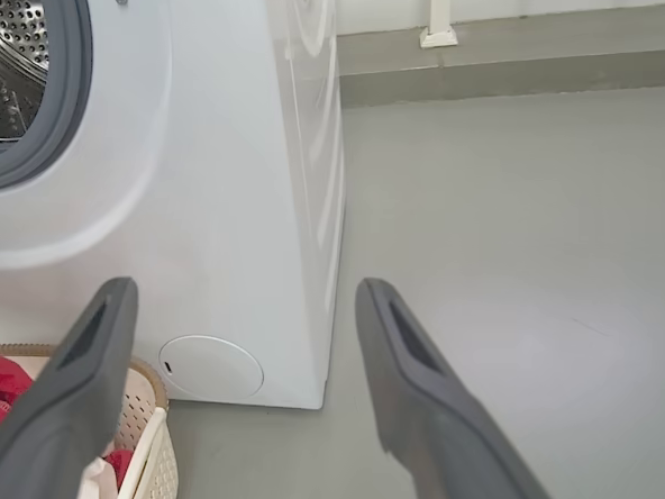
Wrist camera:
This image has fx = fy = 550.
[INFO] range to the surface at <131, 28>: 36.3 cm
[INFO] viewer distance to the surface at <123, 70>: 38.2 cm
[INFO] the surface at <526, 54> depth (from camera): 119.5 cm
